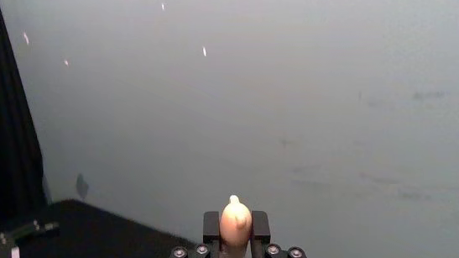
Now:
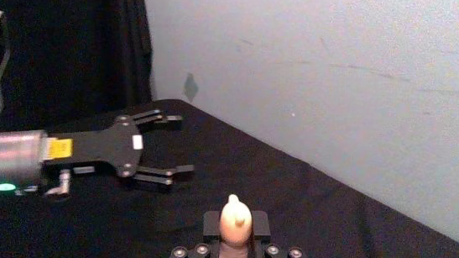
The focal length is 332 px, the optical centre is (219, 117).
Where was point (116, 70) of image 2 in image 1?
[4, 180]
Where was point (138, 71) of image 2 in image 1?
[28, 177]
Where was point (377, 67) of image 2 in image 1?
[213, 155]
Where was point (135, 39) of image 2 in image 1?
[23, 147]
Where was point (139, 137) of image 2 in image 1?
[17, 250]
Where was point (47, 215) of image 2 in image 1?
out of view
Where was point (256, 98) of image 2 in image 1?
[137, 189]
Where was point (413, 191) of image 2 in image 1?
hidden
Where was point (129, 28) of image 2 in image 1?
[16, 138]
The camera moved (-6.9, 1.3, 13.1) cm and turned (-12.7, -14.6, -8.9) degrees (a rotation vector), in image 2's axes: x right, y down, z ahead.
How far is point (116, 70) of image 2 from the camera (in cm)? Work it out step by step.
In image 1: (4, 180)
Lens distortion: small
Without the rotation = (4, 180) rotated by (12.7, 14.6, 8.9) degrees = (109, 79)
Disparity in y = 79 − 70 = 9 px, too small to triangulate
Depth by eye ≈ 95.7 cm
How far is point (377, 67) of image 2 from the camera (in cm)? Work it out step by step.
In image 1: (213, 155)
Lens distortion: small
Without the rotation = (213, 155) rotated by (12.7, 14.6, 8.9) degrees = (299, 86)
Disparity in x = 299 − 377 = -78 px
Pixels from centre = 299 − 219 = 80 px
Depth = (focal length × move right − pixels from centre × move ahead) ÷ disparity = (332 × (-6.9) − 80 × 13.1) ÷ (-78) = (-2290.8 − 1048) ÷ (-78) = -3338.8 ÷ (-78) = 42.8 cm
